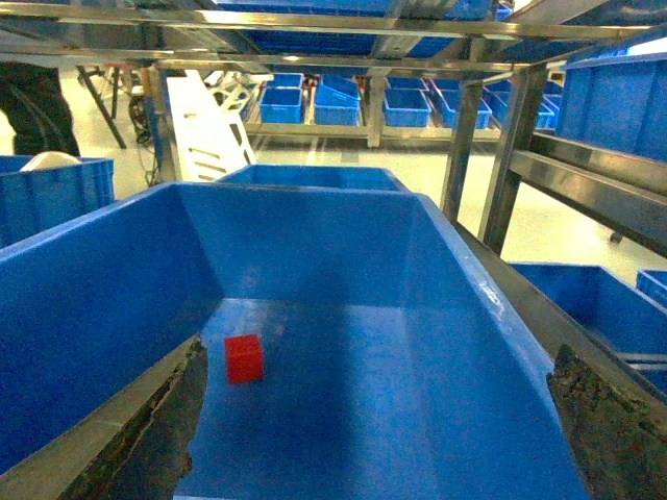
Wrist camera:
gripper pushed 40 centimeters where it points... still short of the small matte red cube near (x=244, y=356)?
No.
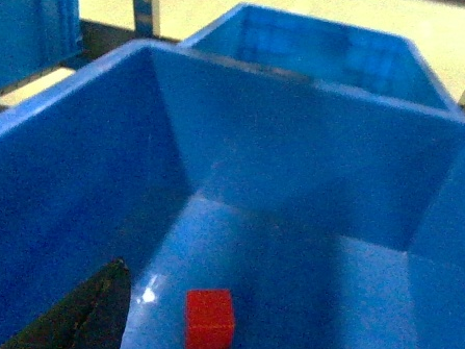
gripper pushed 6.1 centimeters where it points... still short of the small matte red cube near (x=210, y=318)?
Yes.
